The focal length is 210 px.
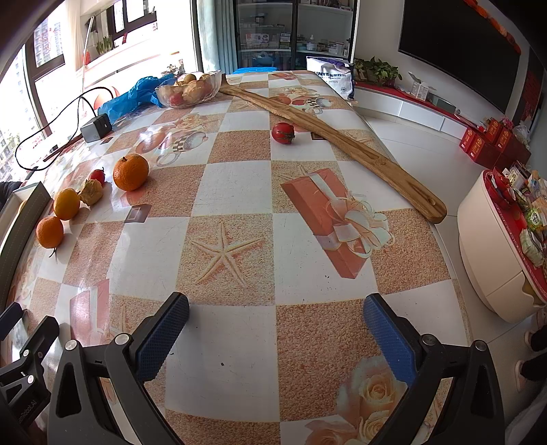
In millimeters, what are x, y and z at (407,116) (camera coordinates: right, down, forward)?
(1210, -1071, 1439)

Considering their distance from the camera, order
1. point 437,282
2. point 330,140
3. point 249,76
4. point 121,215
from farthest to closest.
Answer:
point 249,76 > point 330,140 > point 121,215 > point 437,282

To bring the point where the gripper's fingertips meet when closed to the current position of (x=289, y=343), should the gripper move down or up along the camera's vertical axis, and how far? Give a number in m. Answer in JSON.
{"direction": "down", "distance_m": 0.020}

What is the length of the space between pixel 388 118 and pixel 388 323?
2022mm

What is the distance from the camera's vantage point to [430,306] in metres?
0.103

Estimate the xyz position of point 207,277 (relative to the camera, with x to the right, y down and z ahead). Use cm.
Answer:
(-4.1, 2.6, 12.0)

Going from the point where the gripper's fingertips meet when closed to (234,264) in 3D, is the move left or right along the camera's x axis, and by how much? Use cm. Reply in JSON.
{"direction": "left", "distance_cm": 2.6}

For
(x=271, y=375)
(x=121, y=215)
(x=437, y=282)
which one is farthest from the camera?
(x=121, y=215)

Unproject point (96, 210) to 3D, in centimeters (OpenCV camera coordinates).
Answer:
(-17.8, -2.3, 15.3)

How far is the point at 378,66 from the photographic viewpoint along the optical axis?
1250 millimetres

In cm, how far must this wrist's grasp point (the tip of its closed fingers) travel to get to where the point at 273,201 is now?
6.6

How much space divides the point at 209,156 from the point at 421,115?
2119 millimetres

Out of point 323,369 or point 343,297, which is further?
point 343,297

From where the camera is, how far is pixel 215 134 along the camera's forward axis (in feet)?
0.725

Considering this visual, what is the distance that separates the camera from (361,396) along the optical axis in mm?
78

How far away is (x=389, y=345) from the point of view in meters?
0.073

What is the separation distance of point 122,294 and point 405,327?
161 mm

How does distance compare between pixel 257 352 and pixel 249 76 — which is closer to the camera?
pixel 257 352

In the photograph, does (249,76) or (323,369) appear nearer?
(323,369)

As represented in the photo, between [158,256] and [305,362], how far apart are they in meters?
0.113

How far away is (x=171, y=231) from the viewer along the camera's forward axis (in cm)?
13.9

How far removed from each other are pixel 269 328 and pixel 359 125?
0.252 metres

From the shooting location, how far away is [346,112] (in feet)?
0.839

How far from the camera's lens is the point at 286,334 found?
0.102 m

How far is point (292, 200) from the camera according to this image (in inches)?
6.15

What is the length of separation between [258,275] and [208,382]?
68mm

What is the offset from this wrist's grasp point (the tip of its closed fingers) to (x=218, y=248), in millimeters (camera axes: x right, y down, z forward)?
(-38, -27, 3)
